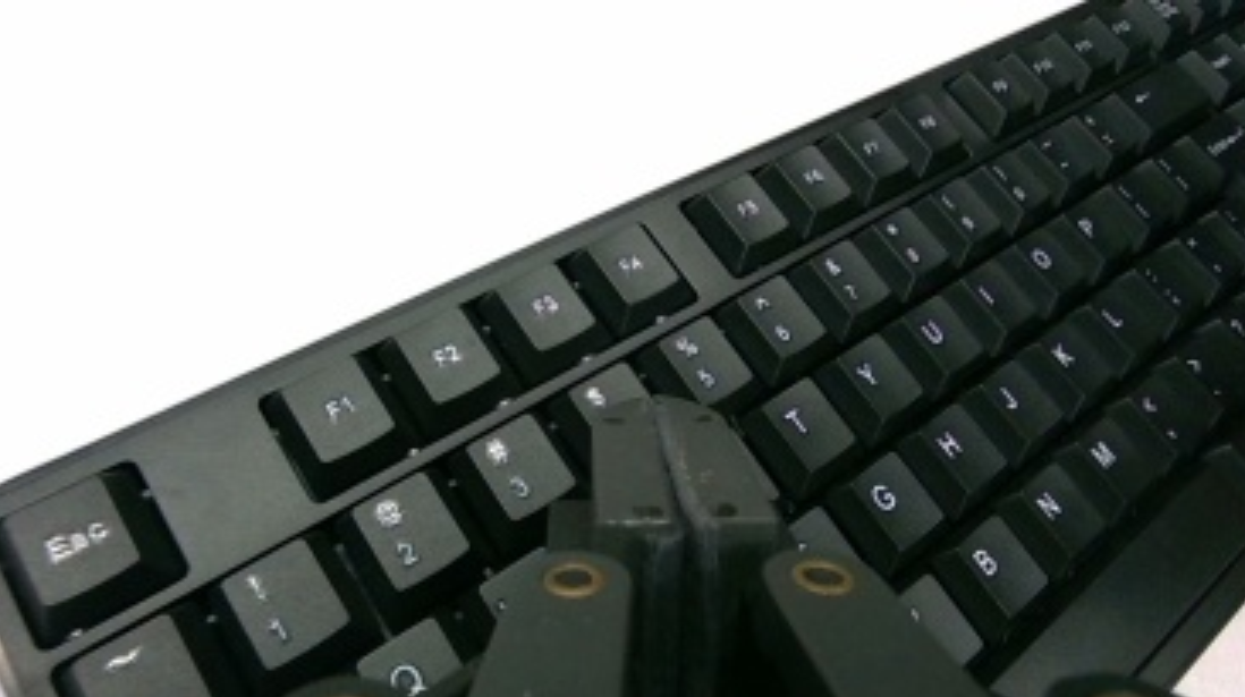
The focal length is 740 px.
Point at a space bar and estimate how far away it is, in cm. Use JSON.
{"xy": [1103, 637], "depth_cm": 12.6}
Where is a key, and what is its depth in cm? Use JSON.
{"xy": [83, 542], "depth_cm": 9.7}
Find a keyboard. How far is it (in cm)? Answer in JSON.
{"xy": [971, 290], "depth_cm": 14.9}
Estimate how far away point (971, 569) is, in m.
0.12
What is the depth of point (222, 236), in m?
0.14
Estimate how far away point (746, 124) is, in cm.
18.8
